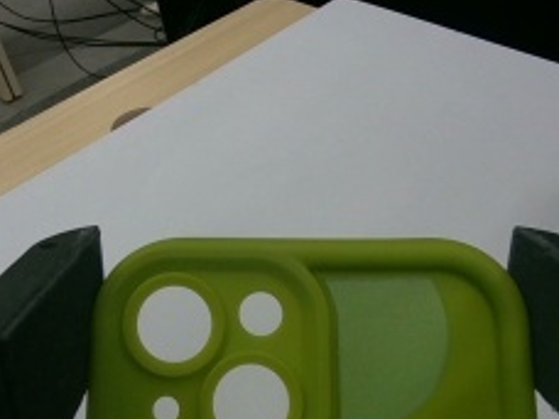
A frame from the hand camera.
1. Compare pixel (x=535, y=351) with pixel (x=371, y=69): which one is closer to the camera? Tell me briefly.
Closer: pixel (x=535, y=351)
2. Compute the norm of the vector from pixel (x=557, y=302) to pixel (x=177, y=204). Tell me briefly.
Estimated: 278 mm.
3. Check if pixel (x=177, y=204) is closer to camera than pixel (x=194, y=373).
No
